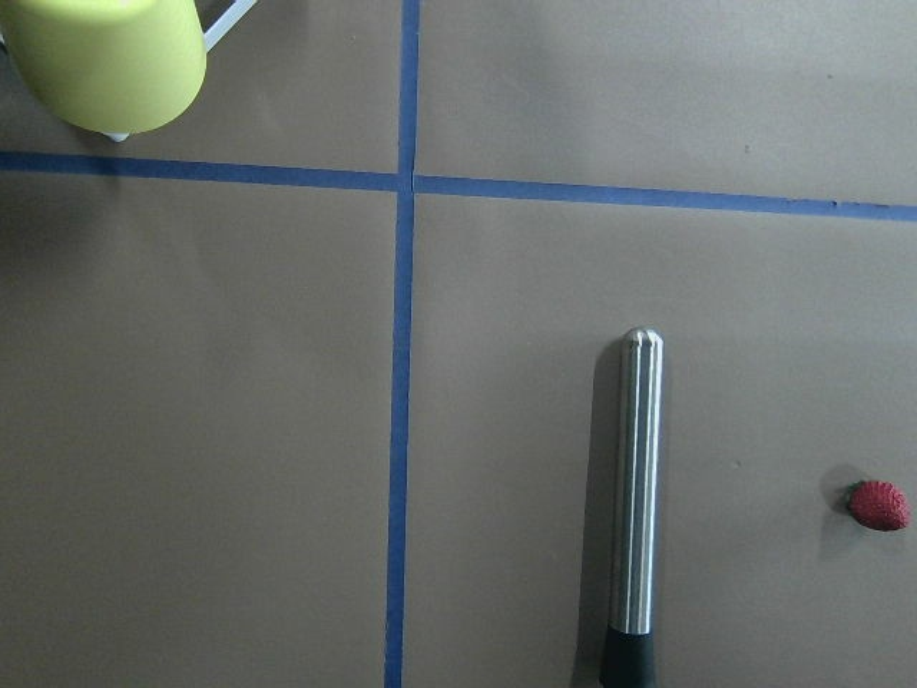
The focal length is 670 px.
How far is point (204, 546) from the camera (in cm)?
36.2
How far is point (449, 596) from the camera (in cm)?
38.2
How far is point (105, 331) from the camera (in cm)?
35.3
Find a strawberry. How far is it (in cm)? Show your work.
Pixel: (879, 505)
Edge pixels: (879, 480), (879, 529)
Span in the image = 529 - 480 = 49 px
Physical span ≈ 2.9 cm
Depth = focal length · physical span / span in the image = 670 · 2.9 / 49 = 39.7 cm
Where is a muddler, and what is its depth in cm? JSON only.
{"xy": [636, 502], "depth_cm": 37.9}
